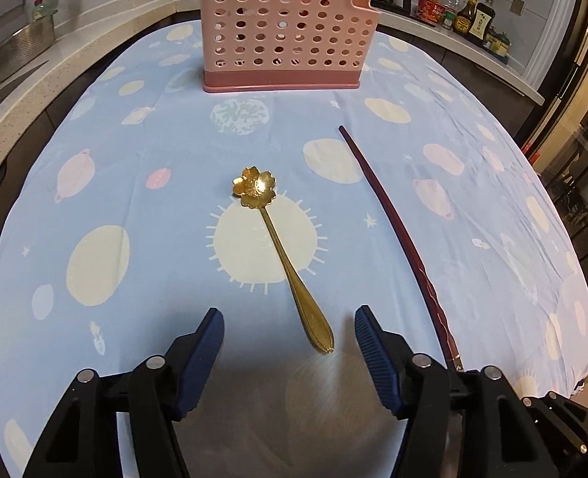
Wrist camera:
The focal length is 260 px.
Input: Please verify whether the lens is less than 0.06 metres from pixel x=258, y=248.
A. No B. Yes
Output: A
Input: Estimate depth: pixel x=451, y=177.
A. 0.208 metres B. 0.295 metres
Output: A
Input: Work out how far pixel x=104, y=173 is from the camera's viewpoint.
A. 0.161 metres B. 0.037 metres C. 0.077 metres
Output: A
Input: Say how far pixel x=390, y=283 is from pixel x=271, y=426.
A. 0.104 metres B. 0.063 metres
Output: A
Input: I want to know how far pixel x=180, y=116 is from the camera.
A. 0.201 metres B. 0.112 metres C. 0.361 metres D. 0.649 metres
Output: A
